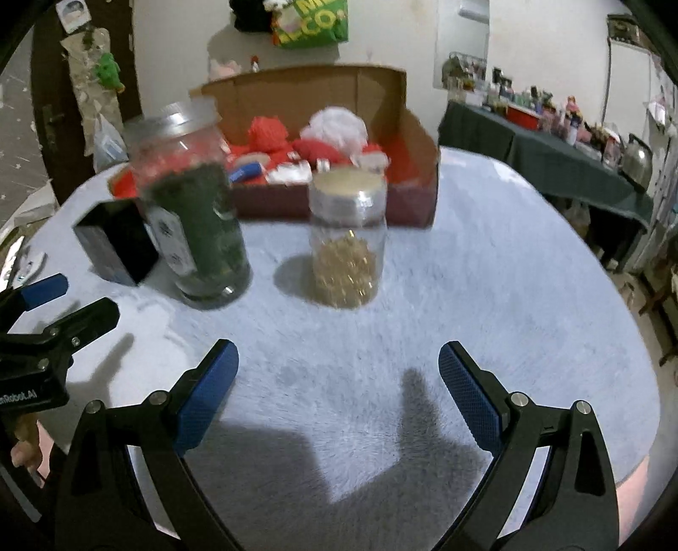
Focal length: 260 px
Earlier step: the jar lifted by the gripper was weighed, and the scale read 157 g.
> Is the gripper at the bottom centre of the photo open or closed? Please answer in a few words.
The gripper is open.
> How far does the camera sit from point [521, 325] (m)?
0.145
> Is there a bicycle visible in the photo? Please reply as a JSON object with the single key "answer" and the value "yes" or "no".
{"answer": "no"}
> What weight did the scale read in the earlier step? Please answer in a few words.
157 g
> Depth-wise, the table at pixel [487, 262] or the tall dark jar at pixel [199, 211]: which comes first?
tall dark jar
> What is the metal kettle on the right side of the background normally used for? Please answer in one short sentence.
It is normally used for boiling water.
